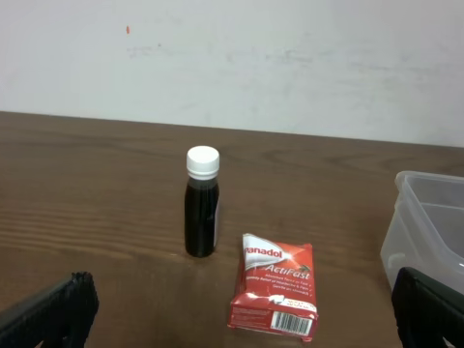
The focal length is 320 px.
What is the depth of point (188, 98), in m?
0.571
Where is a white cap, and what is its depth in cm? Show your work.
Position in the image: (203, 155)
Edge pixels: (203, 146), (203, 179)
Size in pixels = 179 - 146 = 33 px
Real size: about 3.0 cm
Distance = focal length * real size / size in pixels = 320 * 3.0 / 33 = 29.1 cm
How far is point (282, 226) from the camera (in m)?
0.377
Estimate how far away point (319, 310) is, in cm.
28.3
